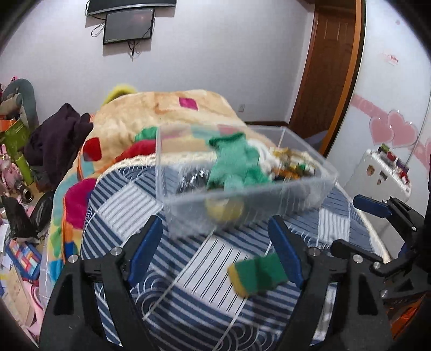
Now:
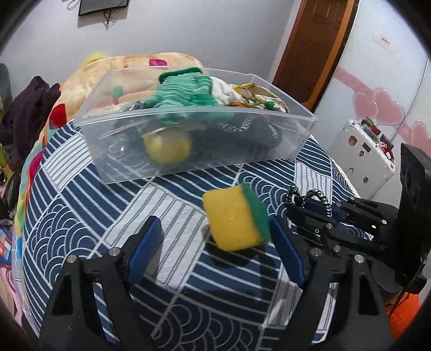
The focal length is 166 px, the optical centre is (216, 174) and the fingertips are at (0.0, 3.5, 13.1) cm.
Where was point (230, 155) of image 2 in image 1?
[269, 209]
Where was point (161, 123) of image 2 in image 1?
[227, 197]
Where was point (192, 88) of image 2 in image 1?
[245, 161]
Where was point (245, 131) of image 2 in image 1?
[284, 192]
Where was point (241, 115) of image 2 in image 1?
[284, 186]
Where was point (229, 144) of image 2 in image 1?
[271, 201]
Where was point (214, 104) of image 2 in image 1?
[264, 178]
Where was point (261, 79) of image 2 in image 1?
[291, 134]
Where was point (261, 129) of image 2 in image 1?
[296, 189]
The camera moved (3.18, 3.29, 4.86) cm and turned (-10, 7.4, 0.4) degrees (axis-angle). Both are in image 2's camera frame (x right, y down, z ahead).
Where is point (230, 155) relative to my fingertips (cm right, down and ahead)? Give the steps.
In image 1: (269, 209)
Lens distortion: too large to triangulate
Estimated depth ≈ 17.6 cm
Right of the camera = (x − centre x) × depth ÷ focal length = (230 − 216) × 17.6 ÷ 166 = 1.5 cm
Down from the camera = (y − centre y) × depth ÷ focal length = (155 − 174) × 17.6 ÷ 166 = -2.0 cm
From the fingertips = (right, down, depth) − fingertips = (1.5, -2.0, 17.6) − (0.0, 3.5, 13.1) = (1.5, -5.5, 4.5) cm
Would closing now pinch that exact spot? no
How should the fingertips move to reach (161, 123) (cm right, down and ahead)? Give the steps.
In image 1: (227, 197)
Lens distortion: too large to triangulate
Estimated depth ≈ 11.2 cm
Right of the camera ≈ -4.0 cm
Down from the camera ≈ -3.7 cm
From the fingertips = (right, down, depth) − fingertips = (-4.0, -3.7, 11.2) − (0.0, 3.5, 13.1) = (-4.0, -7.2, -1.9) cm
Would closing now pinch that exact spot? no
